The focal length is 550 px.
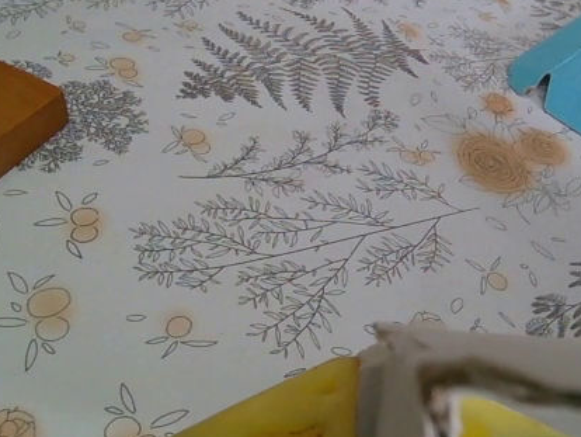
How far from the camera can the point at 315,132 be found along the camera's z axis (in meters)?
0.27

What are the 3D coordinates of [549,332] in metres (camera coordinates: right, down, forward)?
(0.107, 0.047, 0.218)

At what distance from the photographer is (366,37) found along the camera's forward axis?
13.23 inches

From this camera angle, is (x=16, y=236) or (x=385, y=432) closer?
(x=385, y=432)

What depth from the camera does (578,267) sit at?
244 millimetres

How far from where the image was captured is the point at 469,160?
279 millimetres

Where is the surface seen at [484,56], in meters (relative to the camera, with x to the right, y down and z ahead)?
(0.130, -0.108, 0.349)

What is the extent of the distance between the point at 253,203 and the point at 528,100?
20.0 centimetres

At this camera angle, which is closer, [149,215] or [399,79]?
[149,215]

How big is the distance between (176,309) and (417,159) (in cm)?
14.1

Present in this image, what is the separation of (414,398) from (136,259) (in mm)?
152

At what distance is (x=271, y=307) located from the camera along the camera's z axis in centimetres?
20.6

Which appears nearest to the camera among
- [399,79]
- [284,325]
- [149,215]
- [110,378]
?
[110,378]

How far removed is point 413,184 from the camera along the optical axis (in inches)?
10.22

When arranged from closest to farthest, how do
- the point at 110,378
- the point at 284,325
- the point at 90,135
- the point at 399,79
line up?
the point at 110,378 < the point at 284,325 < the point at 90,135 < the point at 399,79

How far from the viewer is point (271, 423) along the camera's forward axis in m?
0.07

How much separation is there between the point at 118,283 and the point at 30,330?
30 mm

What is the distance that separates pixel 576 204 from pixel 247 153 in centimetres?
17.1

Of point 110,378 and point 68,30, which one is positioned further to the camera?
point 68,30

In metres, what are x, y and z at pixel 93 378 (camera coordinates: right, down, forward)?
(-0.060, 0.049, 0.180)

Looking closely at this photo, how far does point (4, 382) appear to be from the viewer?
0.18m

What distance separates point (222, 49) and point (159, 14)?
0.04 m

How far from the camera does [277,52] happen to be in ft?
1.01
